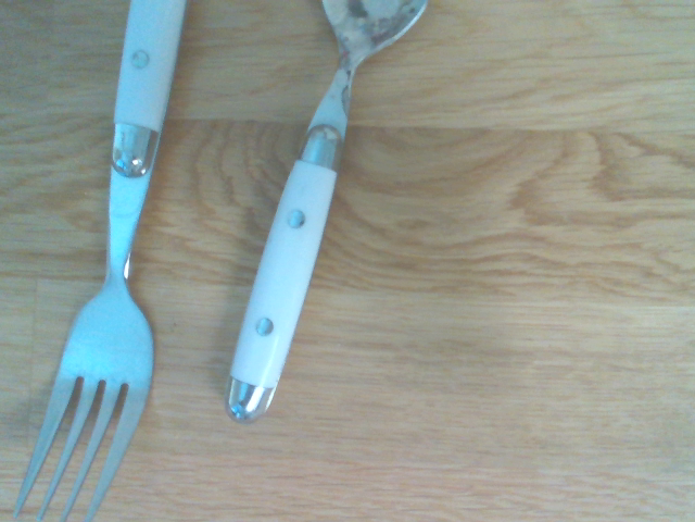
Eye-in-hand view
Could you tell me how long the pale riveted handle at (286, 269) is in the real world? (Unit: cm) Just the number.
6.4
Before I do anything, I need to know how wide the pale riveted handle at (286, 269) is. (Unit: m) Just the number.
0.015
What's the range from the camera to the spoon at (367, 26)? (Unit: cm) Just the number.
19.7
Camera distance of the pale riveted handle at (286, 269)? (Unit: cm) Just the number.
18.6
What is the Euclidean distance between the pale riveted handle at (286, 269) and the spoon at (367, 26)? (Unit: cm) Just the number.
7.7
